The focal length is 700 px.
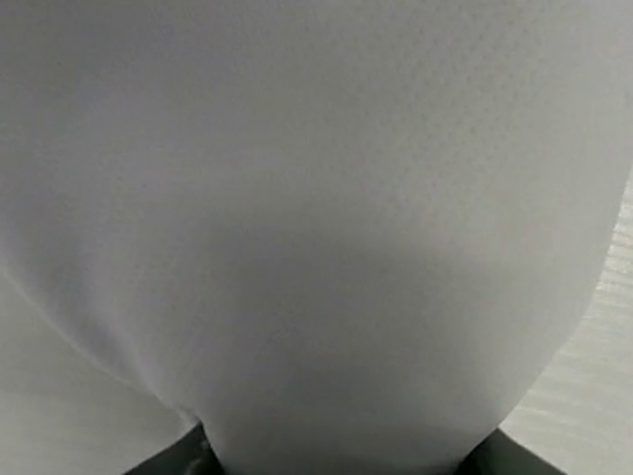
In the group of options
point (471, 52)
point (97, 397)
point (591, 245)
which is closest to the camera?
point (471, 52)

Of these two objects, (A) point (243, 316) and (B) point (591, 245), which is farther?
(B) point (591, 245)

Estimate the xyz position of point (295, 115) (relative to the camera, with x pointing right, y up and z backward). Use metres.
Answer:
(-0.003, 0.017, -0.104)

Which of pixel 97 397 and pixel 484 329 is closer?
pixel 484 329

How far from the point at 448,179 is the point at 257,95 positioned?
0.03m

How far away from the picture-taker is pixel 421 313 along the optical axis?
4.29 inches

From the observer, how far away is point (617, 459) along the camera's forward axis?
15.2 cm

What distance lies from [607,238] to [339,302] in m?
0.06

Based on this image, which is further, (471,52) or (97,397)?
(97,397)

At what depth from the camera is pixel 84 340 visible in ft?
0.40

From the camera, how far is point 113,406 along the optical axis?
0.15m

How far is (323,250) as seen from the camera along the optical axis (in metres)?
0.10

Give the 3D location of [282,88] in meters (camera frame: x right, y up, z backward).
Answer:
(-0.005, 0.021, -0.103)

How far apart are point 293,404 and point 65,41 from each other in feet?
0.21

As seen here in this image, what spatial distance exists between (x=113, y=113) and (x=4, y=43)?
0.065 feet

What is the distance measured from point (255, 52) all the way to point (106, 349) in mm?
56

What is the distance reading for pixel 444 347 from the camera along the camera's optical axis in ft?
0.37

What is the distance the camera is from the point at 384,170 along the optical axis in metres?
0.10

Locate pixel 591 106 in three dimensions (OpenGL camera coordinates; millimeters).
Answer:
(45, 21, -114)

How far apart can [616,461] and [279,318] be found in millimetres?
95

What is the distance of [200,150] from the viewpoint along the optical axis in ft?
0.35

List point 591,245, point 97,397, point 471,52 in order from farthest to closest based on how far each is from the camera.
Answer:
point 97,397, point 591,245, point 471,52

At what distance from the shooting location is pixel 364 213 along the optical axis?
0.10 m
